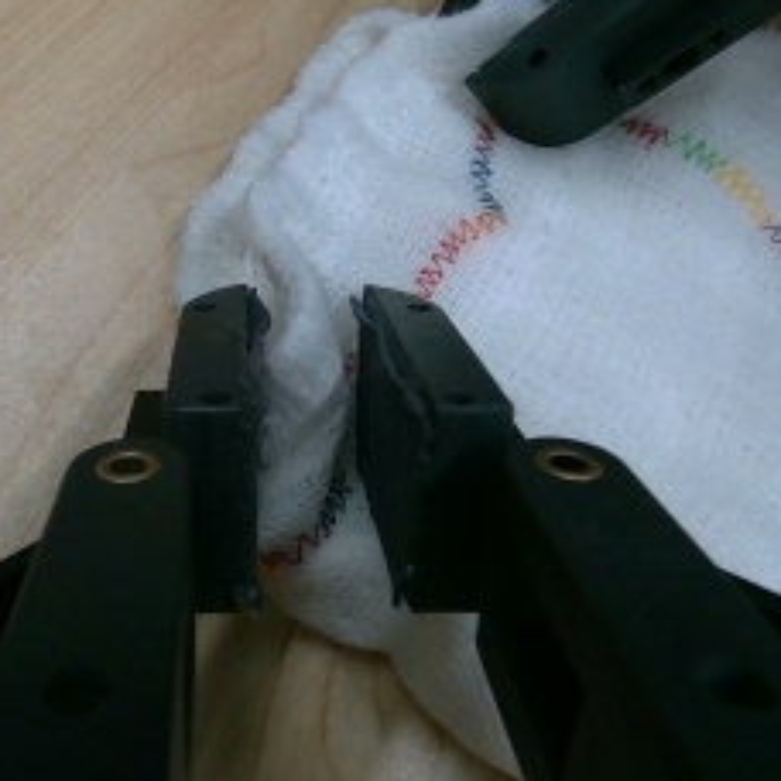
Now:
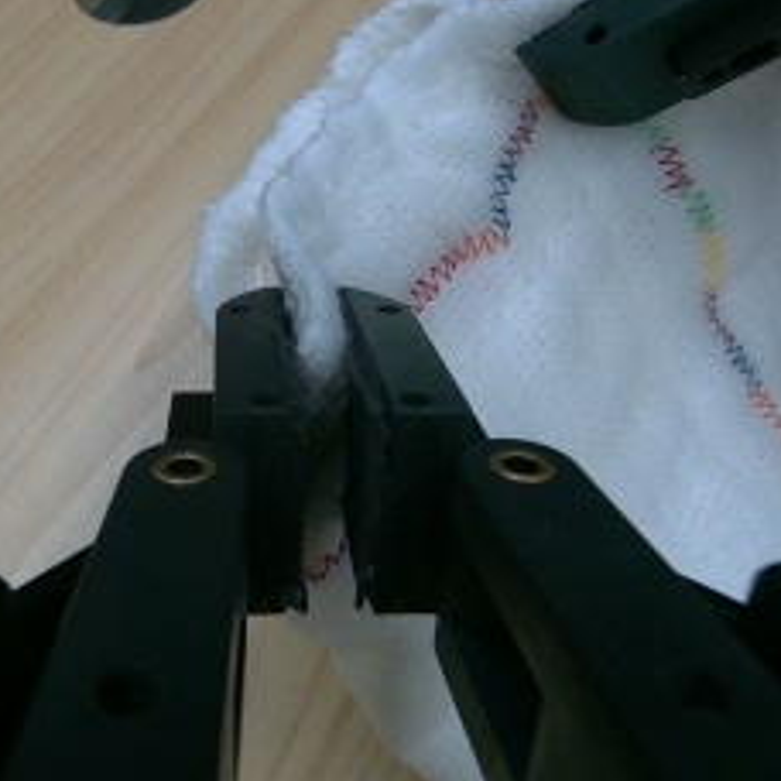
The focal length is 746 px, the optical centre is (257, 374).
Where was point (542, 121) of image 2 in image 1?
moved
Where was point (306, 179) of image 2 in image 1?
moved
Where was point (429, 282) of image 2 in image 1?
moved
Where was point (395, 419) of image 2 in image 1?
on the gripper
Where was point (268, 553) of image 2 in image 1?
on the gripper
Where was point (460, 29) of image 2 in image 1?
moved
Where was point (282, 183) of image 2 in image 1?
moved
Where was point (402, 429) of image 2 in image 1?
on the gripper
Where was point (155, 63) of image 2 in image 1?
out of view
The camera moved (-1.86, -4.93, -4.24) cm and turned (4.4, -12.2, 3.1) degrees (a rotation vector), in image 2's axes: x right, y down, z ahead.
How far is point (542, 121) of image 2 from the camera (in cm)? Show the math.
Match in image 1: it moved, so can't triangulate
Estimated depth ~ 11.8 cm
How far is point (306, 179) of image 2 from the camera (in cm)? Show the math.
Match in image 1: it moved, so can't triangulate
Estimated depth ~ 10.0 cm
